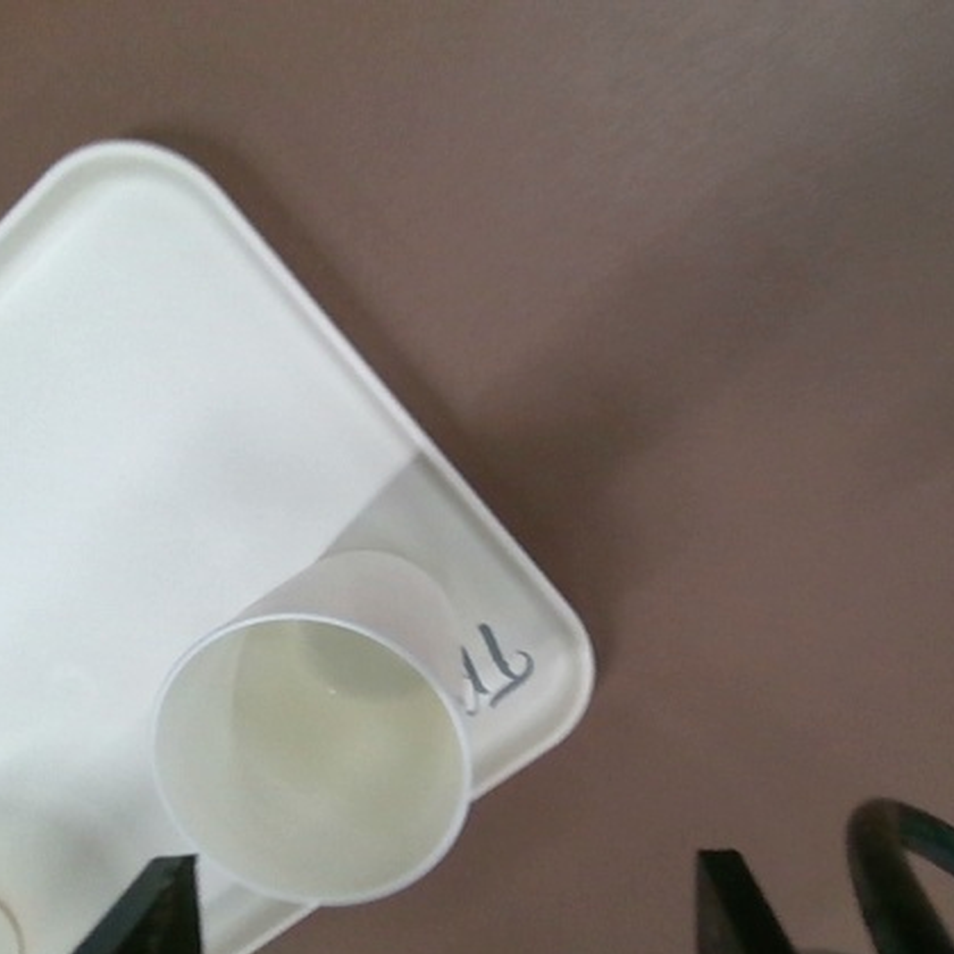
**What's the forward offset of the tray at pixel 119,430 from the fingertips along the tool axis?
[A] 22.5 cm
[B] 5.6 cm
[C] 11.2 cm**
C

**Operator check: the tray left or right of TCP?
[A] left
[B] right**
A

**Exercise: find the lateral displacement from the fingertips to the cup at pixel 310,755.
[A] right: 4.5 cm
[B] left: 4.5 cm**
B

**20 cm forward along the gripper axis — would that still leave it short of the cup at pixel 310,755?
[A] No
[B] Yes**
A

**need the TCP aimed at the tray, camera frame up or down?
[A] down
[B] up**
B

